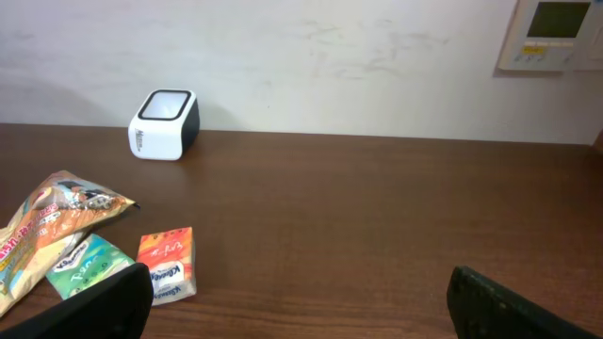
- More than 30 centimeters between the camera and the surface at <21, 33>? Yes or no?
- Yes
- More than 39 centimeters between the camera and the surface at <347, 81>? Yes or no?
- Yes
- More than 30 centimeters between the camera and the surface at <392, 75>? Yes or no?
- Yes
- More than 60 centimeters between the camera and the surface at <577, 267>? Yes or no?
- No
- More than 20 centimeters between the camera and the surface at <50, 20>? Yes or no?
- Yes
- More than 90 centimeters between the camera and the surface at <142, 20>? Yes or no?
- No
